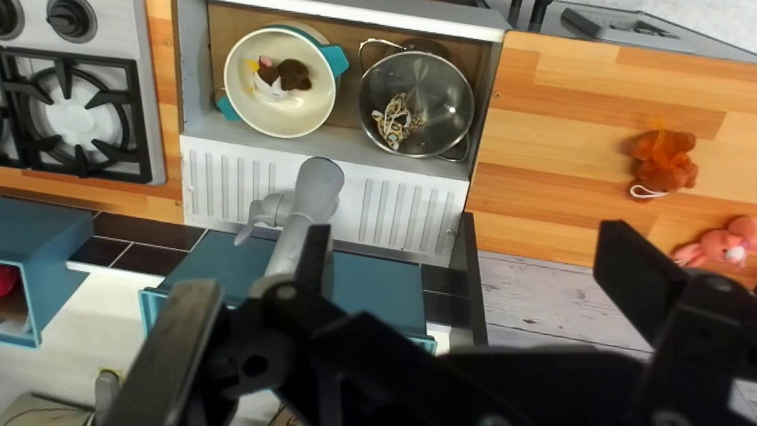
the steel pan at (440,86) width, estimated (m):
0.125
camera range to the brown plushy at (294,74) (m):
0.534
depth to the steel pan at (440,86) (m):
0.535
the pot at (281,120) distance from viewpoint (m):
0.557
